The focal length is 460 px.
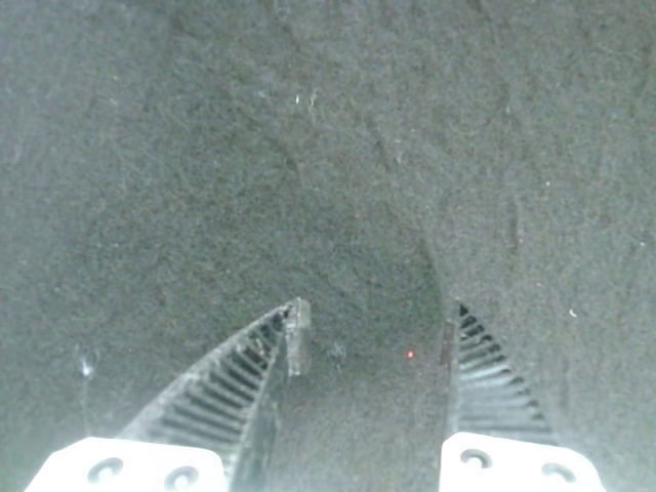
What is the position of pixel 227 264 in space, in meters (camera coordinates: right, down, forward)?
(-0.036, 0.006, 0.144)

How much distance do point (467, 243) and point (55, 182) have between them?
0.133 m

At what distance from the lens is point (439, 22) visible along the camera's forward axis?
154 mm

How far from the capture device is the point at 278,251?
0.145 metres

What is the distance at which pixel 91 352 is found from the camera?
14.1 cm

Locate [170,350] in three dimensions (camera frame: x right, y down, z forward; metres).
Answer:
(-0.052, 0.032, 0.141)

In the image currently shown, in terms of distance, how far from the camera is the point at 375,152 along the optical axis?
149mm

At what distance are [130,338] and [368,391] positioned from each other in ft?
0.244

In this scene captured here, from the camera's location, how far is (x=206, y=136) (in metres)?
0.150

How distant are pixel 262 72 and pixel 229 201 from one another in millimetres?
44

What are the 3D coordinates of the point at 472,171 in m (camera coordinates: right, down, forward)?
(0.042, -0.024, 0.148)

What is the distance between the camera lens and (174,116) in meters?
0.151

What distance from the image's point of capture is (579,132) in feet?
0.487

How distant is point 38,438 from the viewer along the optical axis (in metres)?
0.138

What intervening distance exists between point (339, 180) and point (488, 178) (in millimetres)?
48

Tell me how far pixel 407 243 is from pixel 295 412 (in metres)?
0.062

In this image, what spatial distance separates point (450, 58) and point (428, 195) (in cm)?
4.6

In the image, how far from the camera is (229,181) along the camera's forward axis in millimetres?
148
